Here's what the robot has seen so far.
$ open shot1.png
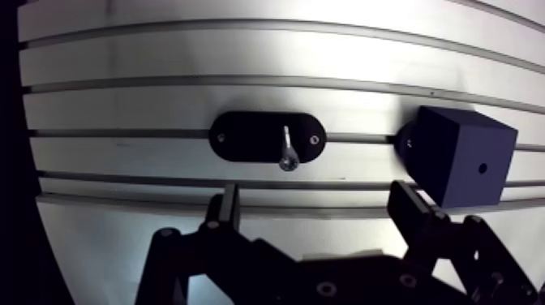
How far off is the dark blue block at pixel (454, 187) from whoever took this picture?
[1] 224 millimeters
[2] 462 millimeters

[1]

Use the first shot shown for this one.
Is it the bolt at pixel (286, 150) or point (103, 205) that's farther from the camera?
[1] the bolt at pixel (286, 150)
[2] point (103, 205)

[2]

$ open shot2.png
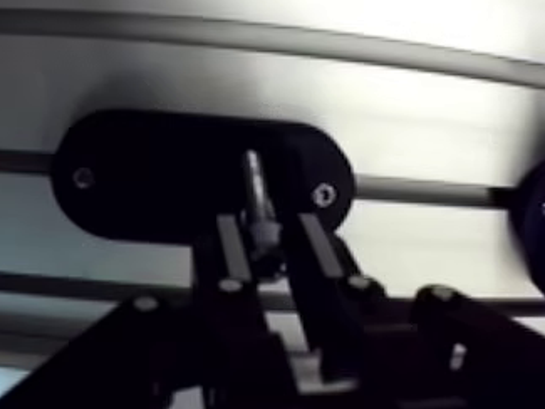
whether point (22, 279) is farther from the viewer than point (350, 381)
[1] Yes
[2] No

[1]

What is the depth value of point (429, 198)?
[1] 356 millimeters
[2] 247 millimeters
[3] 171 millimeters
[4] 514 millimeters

[2]

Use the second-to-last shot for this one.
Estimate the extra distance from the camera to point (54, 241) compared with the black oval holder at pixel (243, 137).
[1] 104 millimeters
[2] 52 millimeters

[2]

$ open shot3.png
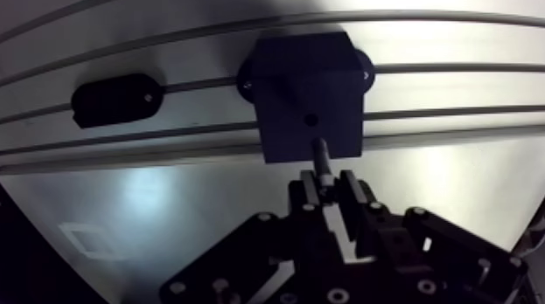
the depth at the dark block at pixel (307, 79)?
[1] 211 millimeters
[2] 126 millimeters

[1]

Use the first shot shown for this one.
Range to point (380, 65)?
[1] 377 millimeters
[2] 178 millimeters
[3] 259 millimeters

[3]

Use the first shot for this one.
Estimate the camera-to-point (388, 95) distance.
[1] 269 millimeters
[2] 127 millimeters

[1]

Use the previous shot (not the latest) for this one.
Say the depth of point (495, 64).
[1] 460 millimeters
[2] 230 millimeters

[2]

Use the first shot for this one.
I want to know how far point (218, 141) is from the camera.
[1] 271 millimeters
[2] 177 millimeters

[1]

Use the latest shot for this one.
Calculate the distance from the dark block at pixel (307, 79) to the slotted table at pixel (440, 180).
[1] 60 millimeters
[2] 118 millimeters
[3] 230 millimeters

[3]

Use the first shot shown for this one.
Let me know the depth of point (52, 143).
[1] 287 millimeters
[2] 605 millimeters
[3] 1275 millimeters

[1]

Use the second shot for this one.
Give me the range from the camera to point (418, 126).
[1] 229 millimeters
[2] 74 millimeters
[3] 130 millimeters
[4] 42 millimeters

[1]

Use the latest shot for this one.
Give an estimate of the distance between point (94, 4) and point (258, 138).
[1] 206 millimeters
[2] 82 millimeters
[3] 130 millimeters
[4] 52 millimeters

[1]

